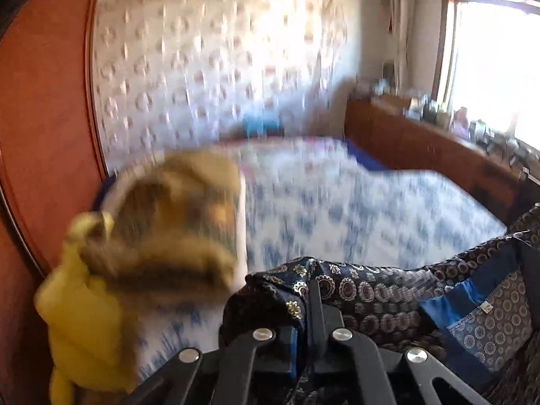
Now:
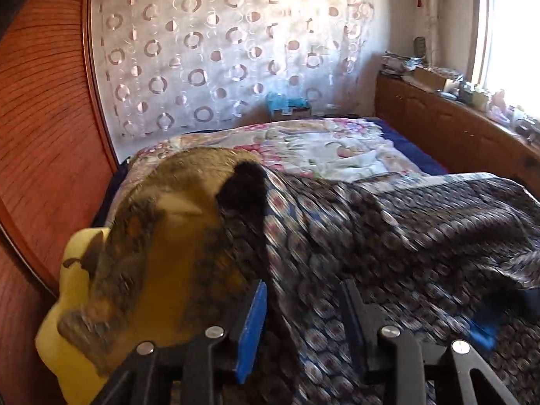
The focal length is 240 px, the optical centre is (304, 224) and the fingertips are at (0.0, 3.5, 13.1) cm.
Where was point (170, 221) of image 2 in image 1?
[173, 191]
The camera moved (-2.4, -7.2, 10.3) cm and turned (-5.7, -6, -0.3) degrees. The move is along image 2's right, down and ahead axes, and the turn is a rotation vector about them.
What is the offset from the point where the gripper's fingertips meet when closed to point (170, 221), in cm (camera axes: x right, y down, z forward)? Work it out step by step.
Match in image 1: (173, 191)
Lens distortion: too large to triangulate
Estimated depth ≈ 19.5 cm
Right of the camera ≈ -12.3 cm
Down from the camera ≈ -0.3 cm
Offset = (right, down, depth) - fingertips = (-12.3, -0.3, 19.5) - (0.0, 3.5, 13.1) = (-12.3, -3.8, 6.4) cm
Would closing now pinch that exact spot? no
